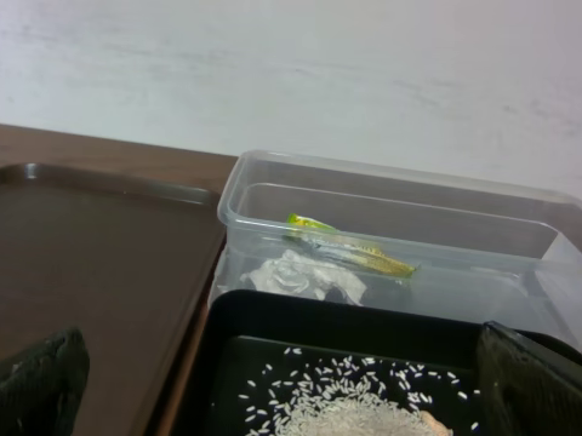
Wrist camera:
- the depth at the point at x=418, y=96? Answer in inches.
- Approximately 22 inches.
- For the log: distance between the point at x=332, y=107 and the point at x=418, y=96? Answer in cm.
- I'd say 12 centimeters.
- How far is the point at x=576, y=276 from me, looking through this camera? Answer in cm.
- It's 31 centimeters away.
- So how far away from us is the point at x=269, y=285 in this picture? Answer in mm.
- The depth is 328 millimeters.
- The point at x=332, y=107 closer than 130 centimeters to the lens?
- Yes
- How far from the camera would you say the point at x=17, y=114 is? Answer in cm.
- I'd estimate 60 centimeters.
